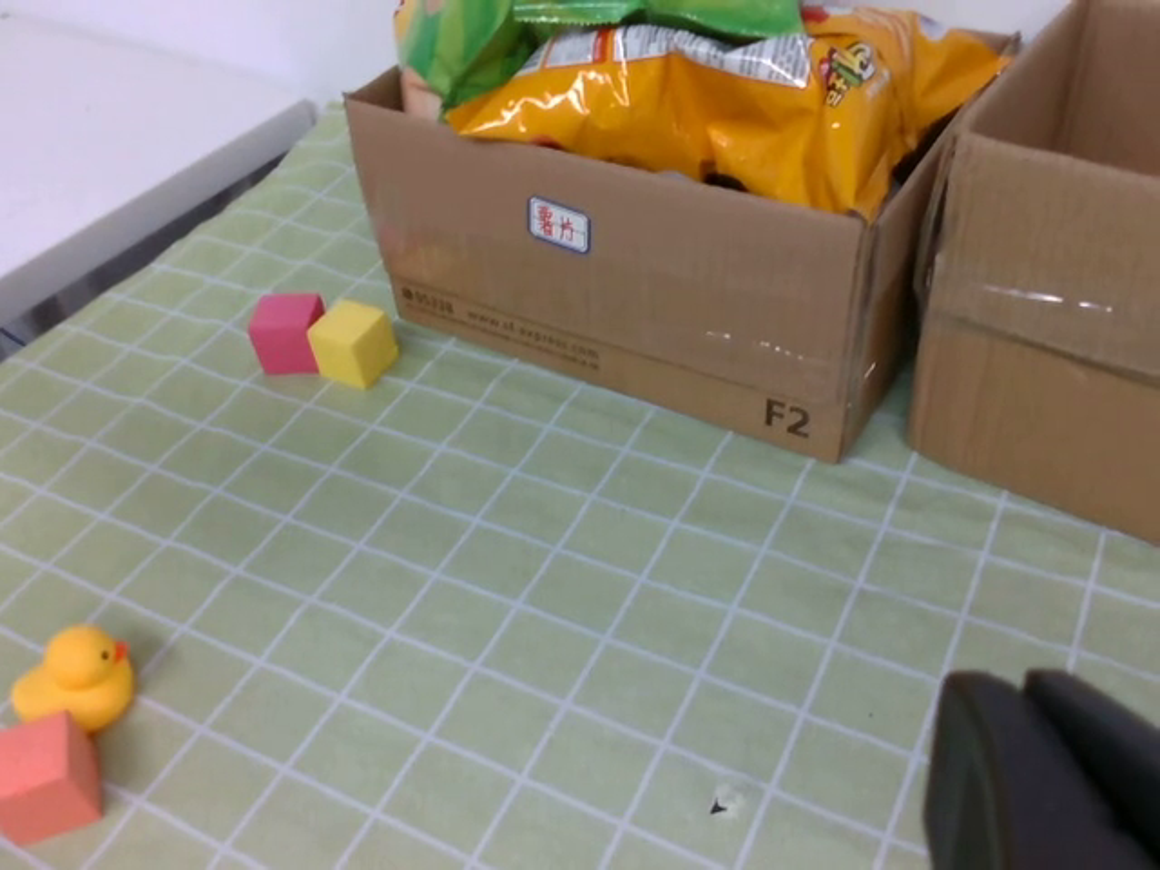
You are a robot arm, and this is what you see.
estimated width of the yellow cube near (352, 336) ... 5.2cm.
